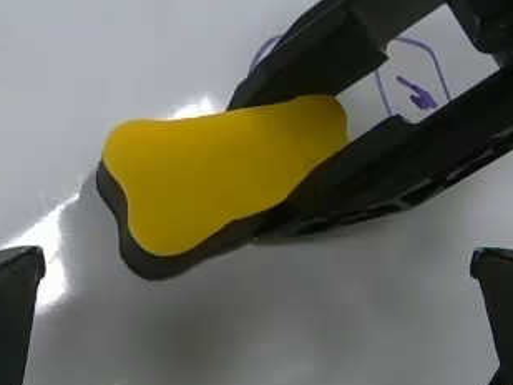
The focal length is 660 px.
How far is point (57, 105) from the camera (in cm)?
17.0
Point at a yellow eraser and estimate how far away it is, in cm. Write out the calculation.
Location: (191, 185)
Edge pixels: (216, 115), (234, 247)
Apparent size = sqrt((234 - 216)**2 + (247 - 115)**2) = 133 px
True size ~ 3.1 cm
Distance = focal length * true size / apparent size = 660 * 3.1 / 133 = 15.4 cm
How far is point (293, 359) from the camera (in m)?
0.17
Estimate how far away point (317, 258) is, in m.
0.18
